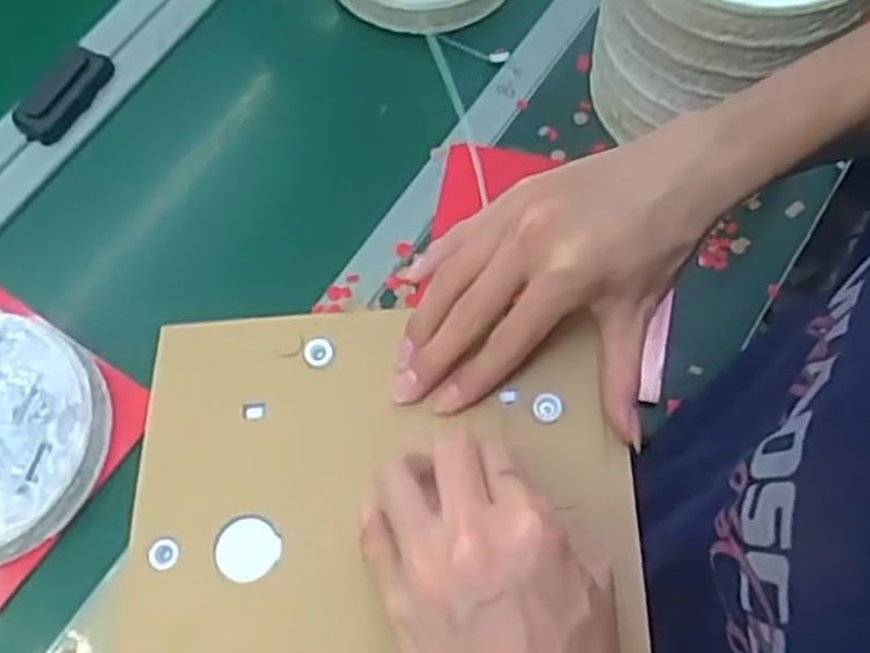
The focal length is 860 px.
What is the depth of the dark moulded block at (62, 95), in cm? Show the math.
Edges: (103, 54), (26, 140)
True size ≈ 11.3 cm
Size in the image = sqrt((103 - 26)^2 + (140 - 54)^2) = 115 px
Depth = focal length * true size / size in the image = 860 * 11.3 / 115 = 84.5 cm
